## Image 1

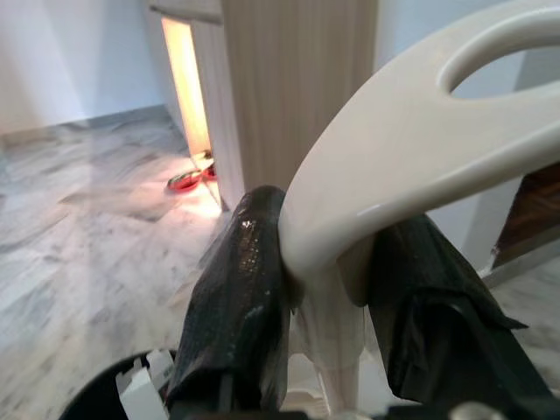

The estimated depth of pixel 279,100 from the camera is 106 cm.
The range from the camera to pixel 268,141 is 110 cm.
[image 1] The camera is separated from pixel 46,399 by 94 cm.
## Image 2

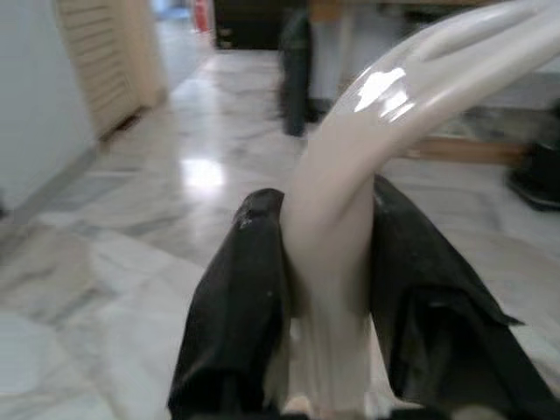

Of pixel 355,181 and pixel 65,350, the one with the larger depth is pixel 65,350.
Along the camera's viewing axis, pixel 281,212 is 7 cm out.
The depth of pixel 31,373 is 87 cm.
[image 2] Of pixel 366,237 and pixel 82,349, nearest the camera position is pixel 366,237.
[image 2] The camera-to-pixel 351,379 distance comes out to 9 cm.
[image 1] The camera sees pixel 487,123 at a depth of 7 cm.
